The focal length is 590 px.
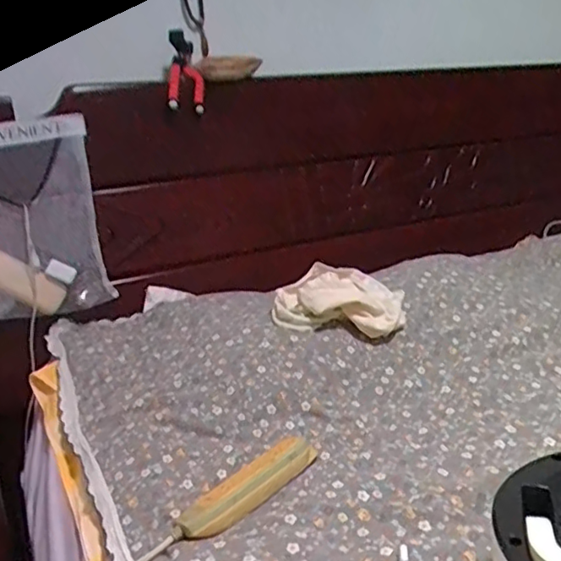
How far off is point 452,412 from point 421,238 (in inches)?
30.48

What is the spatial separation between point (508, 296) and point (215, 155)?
0.632 meters

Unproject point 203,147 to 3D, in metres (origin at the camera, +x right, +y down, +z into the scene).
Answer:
(-0.159, -0.274, 1.208)

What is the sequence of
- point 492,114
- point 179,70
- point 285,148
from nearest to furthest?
1. point 179,70
2. point 285,148
3. point 492,114

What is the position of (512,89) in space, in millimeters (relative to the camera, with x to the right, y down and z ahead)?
(683, -561, 1729)

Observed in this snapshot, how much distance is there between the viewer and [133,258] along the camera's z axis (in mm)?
1133

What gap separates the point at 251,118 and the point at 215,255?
302mm

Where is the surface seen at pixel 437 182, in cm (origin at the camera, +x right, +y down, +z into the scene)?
(39.1, -24.4, 146.5)

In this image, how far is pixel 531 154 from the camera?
163.7 cm

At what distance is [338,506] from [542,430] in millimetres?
282

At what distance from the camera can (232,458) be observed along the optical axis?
29.18 inches

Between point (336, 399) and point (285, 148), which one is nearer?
point (336, 399)

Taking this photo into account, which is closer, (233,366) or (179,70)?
(233,366)

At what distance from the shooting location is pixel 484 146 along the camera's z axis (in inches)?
60.36

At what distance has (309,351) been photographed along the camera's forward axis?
869mm

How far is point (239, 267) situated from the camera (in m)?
1.293

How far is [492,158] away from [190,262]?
2.882 feet

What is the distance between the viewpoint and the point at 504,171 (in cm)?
160.3

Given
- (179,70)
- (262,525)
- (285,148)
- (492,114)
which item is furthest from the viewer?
(492,114)

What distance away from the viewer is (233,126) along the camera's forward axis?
1212 millimetres

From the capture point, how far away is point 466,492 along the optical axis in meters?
0.599

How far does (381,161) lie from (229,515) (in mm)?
973

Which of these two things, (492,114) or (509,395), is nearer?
(509,395)
